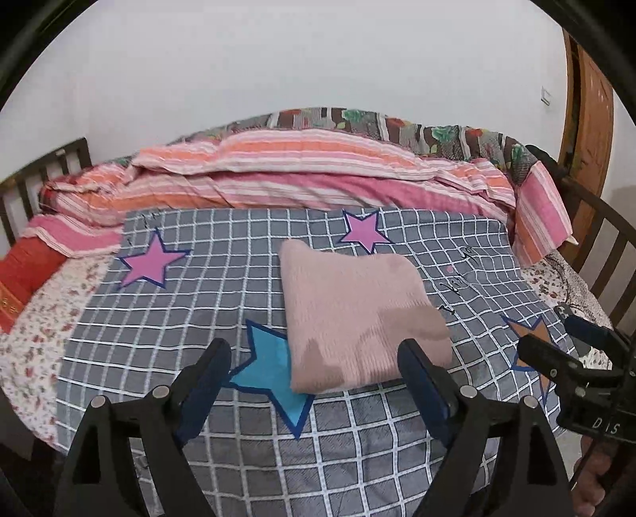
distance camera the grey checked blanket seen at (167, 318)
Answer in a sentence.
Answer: The range from the camera to the grey checked blanket seen at (167, 318) is 32.5 centimetres.
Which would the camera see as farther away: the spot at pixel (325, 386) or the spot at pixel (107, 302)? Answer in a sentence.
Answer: Depth comparison of the spot at pixel (325, 386) and the spot at pixel (107, 302): the farther is the spot at pixel (107, 302).
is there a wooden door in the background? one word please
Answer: yes
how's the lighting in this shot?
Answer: fairly bright, with soft shadows
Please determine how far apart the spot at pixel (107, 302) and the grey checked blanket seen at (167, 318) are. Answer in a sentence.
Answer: The vector from the spot at pixel (107, 302) to the grey checked blanket seen at (167, 318) has a length of 16.2 centimetres.
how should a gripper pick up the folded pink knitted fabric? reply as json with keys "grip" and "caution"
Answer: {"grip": "pinch the folded layers together near an edge and lift slowly", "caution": "avoid snagging the knit or grabbing the blanket underneath"}
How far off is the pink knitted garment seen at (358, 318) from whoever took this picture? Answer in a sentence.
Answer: The estimated depth of the pink knitted garment seen at (358, 318) from the camera is 29.3 centimetres.
